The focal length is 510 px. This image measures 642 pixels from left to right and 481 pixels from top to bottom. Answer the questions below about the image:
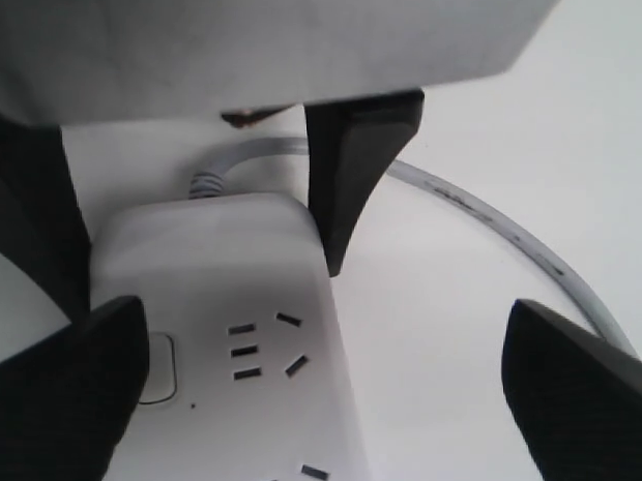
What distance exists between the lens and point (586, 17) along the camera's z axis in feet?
0.866

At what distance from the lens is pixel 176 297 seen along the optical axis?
143 mm

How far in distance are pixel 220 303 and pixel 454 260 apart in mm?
102

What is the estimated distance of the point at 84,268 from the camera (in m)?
0.148

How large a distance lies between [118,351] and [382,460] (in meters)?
0.107

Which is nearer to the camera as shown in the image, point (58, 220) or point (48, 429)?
point (48, 429)

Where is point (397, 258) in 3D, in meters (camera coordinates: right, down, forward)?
(0.030, 0.007, 0.200)

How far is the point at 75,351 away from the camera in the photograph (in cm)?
9.0

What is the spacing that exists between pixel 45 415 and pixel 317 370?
0.249 ft

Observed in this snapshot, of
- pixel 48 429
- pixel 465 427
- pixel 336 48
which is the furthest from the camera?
pixel 465 427

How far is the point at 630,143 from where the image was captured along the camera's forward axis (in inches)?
9.57

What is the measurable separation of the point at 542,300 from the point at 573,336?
117 mm

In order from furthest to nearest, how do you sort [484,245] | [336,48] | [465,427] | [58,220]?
1. [484,245]
2. [465,427]
3. [58,220]
4. [336,48]

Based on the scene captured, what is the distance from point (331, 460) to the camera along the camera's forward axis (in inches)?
5.39

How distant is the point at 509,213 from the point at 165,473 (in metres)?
0.162

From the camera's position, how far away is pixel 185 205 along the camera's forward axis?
0.506 feet

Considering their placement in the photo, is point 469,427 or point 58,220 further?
point 469,427

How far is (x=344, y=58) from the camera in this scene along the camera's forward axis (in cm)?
5.9

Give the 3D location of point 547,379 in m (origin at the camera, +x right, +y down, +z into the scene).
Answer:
(0.045, 0.027, 0.103)

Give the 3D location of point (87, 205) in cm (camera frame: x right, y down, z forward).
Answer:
(-8.3, -1.3, 18.3)

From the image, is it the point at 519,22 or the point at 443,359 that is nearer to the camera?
the point at 519,22

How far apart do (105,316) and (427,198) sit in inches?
5.60

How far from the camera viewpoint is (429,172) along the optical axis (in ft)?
0.708
